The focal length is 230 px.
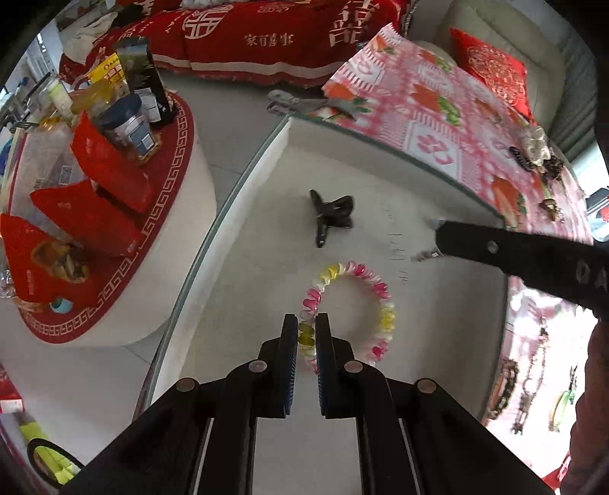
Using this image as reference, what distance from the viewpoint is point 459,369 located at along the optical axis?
0.14 m

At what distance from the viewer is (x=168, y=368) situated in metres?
0.10

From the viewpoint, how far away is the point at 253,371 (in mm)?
74

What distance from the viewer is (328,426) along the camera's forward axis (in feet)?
0.40

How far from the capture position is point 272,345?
9.7 centimetres

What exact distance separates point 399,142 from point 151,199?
41.8 cm

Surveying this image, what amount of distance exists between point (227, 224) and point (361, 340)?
10.7cm

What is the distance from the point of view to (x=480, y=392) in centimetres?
11.6

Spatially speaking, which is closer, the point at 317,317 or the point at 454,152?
the point at 317,317

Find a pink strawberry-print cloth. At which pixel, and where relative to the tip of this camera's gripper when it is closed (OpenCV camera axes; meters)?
[426, 114], offset (0.154, -0.221, 0.099)

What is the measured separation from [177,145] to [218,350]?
46.9 cm

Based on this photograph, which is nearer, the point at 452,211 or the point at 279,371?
the point at 279,371

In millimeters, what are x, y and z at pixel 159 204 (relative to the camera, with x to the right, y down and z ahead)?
(-275, -104, 367)

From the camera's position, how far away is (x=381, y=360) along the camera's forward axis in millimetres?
138

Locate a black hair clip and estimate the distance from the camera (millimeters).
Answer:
(331, 219), 153 millimeters

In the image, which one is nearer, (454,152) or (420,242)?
(420,242)

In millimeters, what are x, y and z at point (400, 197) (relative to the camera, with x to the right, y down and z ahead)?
(76, -50, 175)

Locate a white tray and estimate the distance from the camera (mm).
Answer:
(263,179), 159 mm

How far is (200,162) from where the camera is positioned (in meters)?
0.47

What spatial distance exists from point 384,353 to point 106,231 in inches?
14.98
